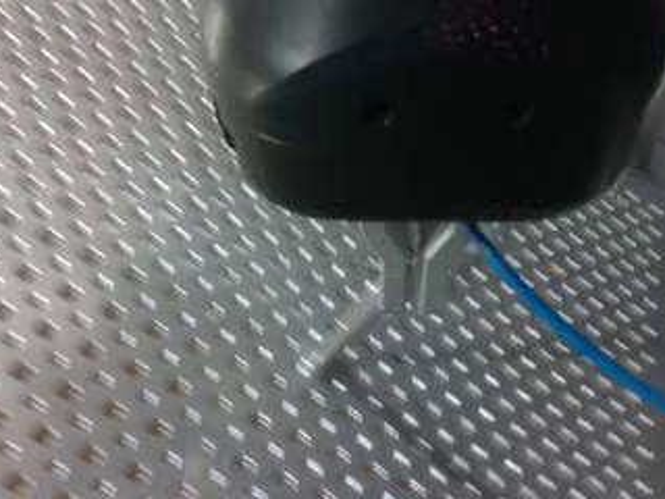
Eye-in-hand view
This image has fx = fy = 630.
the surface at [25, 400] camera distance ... 27.3 centimeters
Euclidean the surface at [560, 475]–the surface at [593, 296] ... 11.9 centimeters
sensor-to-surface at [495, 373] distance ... 34.7 centimeters
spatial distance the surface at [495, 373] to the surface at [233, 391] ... 14.6 centimeters
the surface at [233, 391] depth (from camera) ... 30.0 centimeters
